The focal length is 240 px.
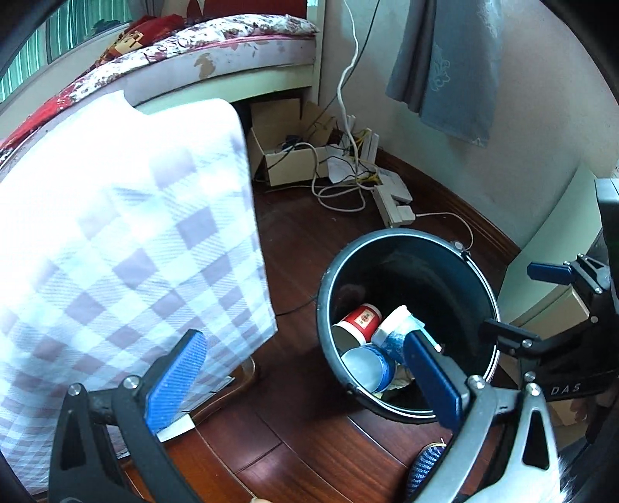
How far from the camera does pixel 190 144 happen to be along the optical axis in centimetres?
6.3

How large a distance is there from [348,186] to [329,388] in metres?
0.583

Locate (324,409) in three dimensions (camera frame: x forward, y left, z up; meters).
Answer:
(0.371, -0.041, -0.264)

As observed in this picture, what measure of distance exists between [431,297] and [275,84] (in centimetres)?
78.1

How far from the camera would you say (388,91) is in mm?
445

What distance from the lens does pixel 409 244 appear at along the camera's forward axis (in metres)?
0.304

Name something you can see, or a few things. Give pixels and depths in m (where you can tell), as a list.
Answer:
- bed (217, 50)
- checked cloth (128, 240): 0.064 m
- red cup (358, 321): 0.370 m

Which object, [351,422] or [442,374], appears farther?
[351,422]

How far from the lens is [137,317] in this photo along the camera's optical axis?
0.085 meters

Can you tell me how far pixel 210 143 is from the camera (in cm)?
6.8

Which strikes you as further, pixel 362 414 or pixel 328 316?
pixel 362 414

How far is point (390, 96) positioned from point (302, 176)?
36.2 cm

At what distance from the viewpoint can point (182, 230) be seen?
79 mm

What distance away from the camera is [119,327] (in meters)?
0.079

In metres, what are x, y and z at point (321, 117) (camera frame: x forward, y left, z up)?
(0.692, -0.064, 0.493)

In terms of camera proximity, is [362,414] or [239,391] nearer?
[239,391]

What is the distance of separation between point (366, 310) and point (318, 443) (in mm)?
257

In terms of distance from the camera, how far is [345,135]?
80.5 cm
